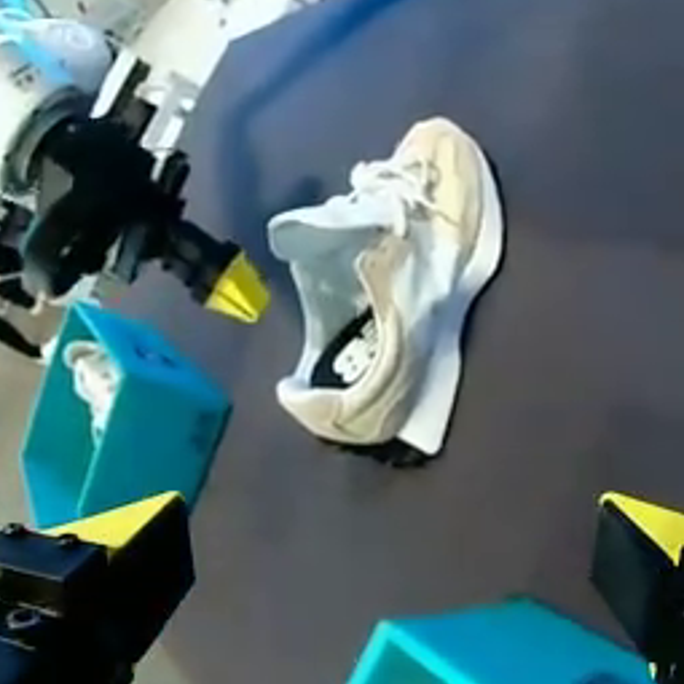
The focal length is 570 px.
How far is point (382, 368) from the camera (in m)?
0.38
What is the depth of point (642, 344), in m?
0.34
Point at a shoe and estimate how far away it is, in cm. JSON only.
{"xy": [395, 291], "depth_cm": 38.5}
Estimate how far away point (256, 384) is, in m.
0.61
